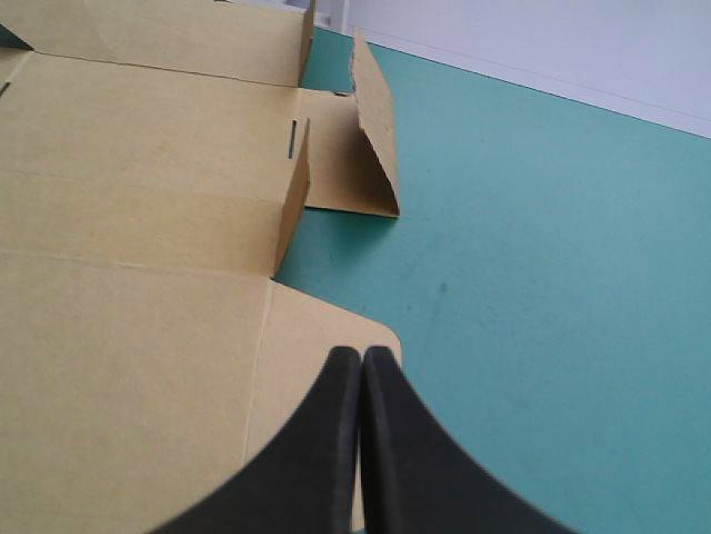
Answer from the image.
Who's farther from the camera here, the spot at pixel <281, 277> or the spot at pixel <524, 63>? the spot at pixel <524, 63>
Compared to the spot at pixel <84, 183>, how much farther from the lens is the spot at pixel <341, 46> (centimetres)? ~21.3cm
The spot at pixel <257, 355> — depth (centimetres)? ~37.4cm
